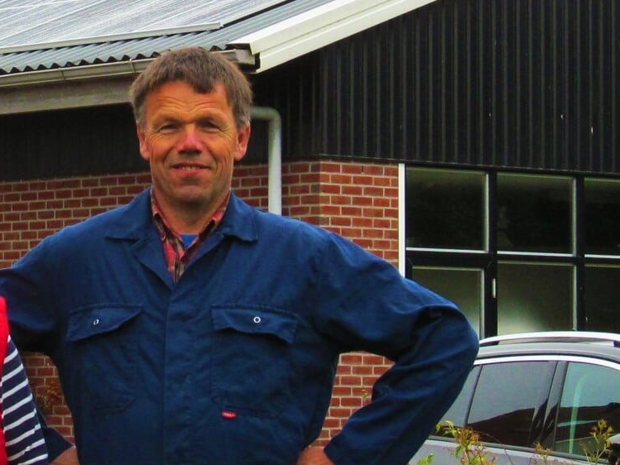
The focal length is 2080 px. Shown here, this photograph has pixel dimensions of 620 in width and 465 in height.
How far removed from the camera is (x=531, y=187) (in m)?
15.8

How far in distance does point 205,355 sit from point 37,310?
44 cm

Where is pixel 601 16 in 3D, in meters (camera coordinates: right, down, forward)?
(2.21, -1.64, 16.11)

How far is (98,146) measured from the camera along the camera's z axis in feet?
49.2

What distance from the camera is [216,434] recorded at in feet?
13.6

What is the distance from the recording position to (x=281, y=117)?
46.5 feet

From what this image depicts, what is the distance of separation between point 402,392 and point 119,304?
2.04ft

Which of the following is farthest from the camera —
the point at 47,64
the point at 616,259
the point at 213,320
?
the point at 616,259

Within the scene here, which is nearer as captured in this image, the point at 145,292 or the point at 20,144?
the point at 145,292

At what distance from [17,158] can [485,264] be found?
357 centimetres

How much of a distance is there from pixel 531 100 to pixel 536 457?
7.62 meters

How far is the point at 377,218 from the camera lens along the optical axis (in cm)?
1448

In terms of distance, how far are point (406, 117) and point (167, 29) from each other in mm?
1897

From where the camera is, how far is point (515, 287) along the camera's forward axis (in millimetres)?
15671

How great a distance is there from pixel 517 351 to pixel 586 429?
0.70 m

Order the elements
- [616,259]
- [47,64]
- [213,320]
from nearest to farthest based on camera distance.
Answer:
[213,320], [47,64], [616,259]

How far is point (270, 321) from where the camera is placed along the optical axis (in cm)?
425

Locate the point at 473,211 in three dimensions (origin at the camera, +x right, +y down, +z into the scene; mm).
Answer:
(1192, -153, 15363)

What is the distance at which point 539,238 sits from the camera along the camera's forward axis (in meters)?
15.8

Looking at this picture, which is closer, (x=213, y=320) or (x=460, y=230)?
(x=213, y=320)

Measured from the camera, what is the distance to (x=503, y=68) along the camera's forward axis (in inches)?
606

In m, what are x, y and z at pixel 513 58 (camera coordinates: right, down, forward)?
(1.48, -1.28, 15.45)
